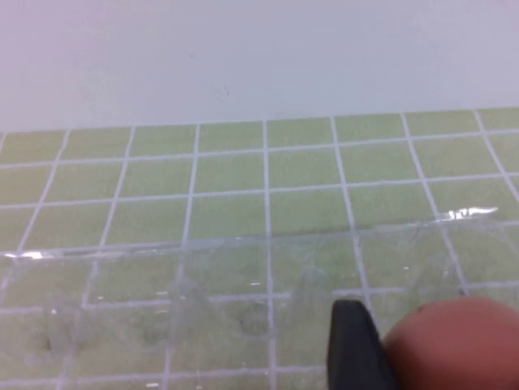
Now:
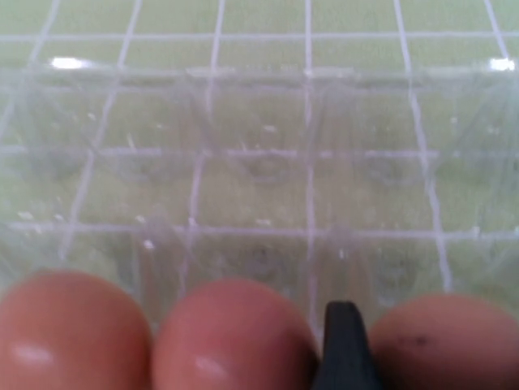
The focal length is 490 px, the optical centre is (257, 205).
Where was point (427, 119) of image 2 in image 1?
[369, 259]
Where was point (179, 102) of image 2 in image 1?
[159, 257]
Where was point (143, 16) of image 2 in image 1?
[128, 181]
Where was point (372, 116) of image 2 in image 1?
[323, 260]
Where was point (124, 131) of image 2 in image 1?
[111, 287]
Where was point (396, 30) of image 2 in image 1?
[339, 182]
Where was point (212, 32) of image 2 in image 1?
[187, 193]
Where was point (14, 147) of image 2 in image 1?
[15, 309]
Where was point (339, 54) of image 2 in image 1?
[293, 206]
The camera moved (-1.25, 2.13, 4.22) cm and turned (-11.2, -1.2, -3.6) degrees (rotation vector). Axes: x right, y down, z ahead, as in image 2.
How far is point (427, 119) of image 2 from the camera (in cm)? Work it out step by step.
In image 1: (369, 259)
Lens distortion: small
Corrected for the turn = (369, 259) rotated by (11.2, 1.2, 3.6) degrees = (379, 170)
Disparity in y = 170 − 119 = 51 px
Pixels from centre = 170 − 205 = -35 px
Depth = (focal length × move down − pixels from centre × move ahead) / disparity = (490 × 2.13 − (-35) × 4.22) / 51 = (1043.7 − (-147.7)) / 51 = 1191.4 / 51 = 23.4 cm
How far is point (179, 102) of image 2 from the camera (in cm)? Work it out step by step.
In image 1: (159, 257)
Lens distortion: small
Corrected for the turn = (159, 257) rotated by (11.2, 1.2, 3.6) degrees = (170, 155)
Disparity in y = 155 − 102 = 53 px
Pixels from centre = 155 − 205 = -50 px
Depth = (focal length × move down − pixels from centre × move ahead) / disparity = (490 × 2.13 − (-50) × 4.22) / 53 = (1043.7 − (-211)) / 53 = 1254.7 / 53 = 23.7 cm
